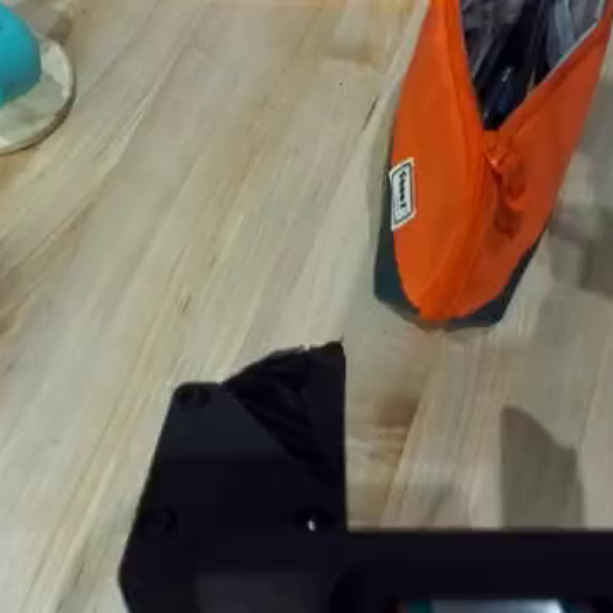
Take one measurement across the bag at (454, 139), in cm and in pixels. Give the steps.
Real size: about 9.9 cm
Edges: (395, 121), (564, 174)
Apparent size = sqrt((564 - 395)^2 + (174 - 121)^2) = 177 px
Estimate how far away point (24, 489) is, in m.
0.324
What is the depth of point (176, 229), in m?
0.378
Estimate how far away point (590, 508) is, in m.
0.330
